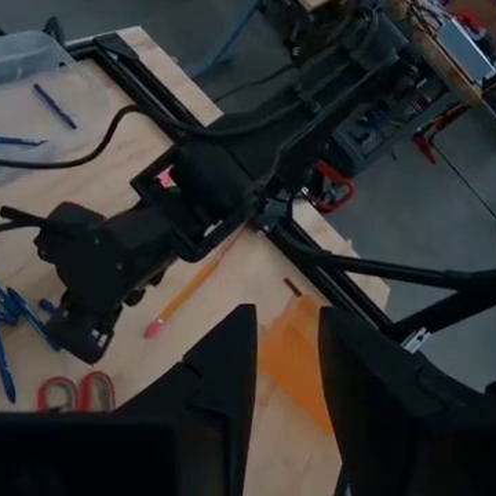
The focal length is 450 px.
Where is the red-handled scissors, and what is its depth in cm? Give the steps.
Position in the image: (93, 397)
Edge pixels: (39, 391), (113, 391)
Size in pixels = 113 - 39 = 74 px
Actual size: about 7.6 cm
Distance from the camera = focal length * actual size / size in pixels = 450 * 7.6 / 74 = 46.2 cm
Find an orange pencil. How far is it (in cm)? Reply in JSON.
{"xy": [188, 294], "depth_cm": 63.1}
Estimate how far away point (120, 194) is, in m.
0.645
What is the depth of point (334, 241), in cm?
93.1
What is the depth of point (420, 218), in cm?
361.1
